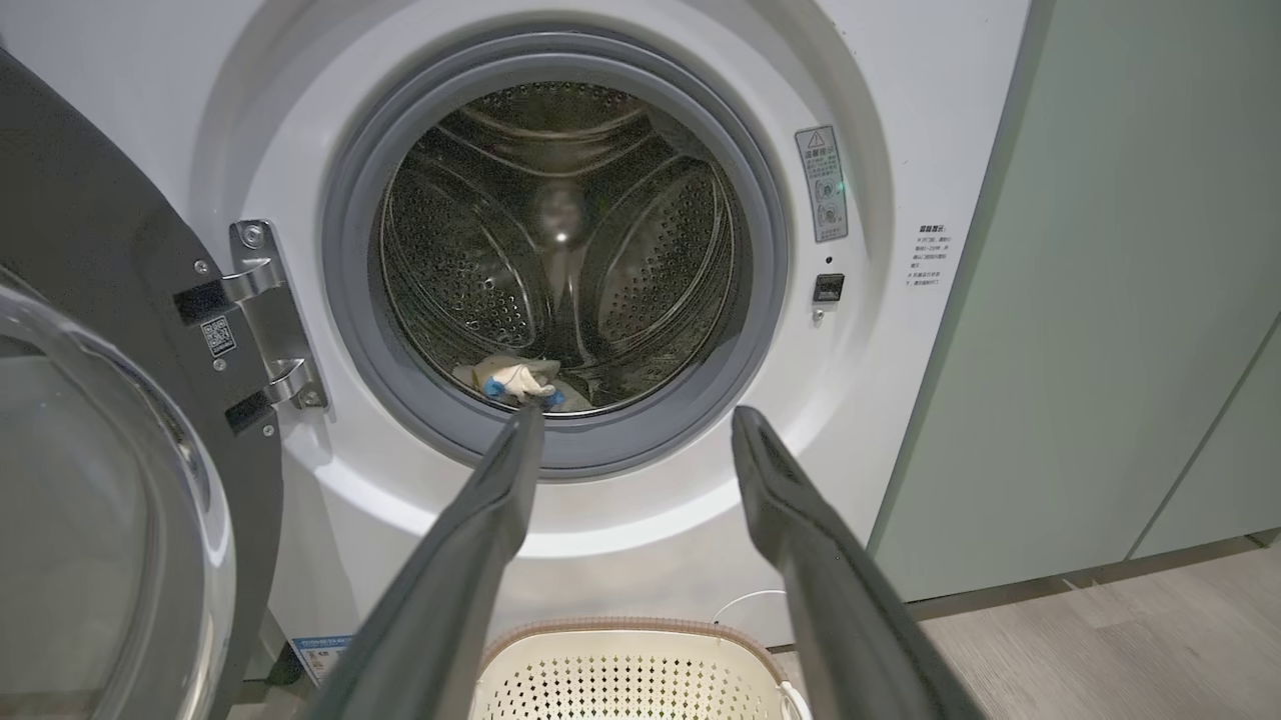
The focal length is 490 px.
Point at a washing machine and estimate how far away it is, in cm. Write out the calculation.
Pixel: (754, 203)
Edge pixels: (105, 338), (933, 338)
Span in the image = 933 − 105 = 828 px
Physical span ≈ 52.3 cm
Distance = focal length × physical span / span in the image = 490 × 52.3 / 828 = 31.0 cm
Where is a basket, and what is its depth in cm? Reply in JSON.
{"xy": [620, 668], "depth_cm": 50.2}
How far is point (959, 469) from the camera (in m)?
0.477
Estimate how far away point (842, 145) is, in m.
0.329
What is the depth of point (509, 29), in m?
0.280
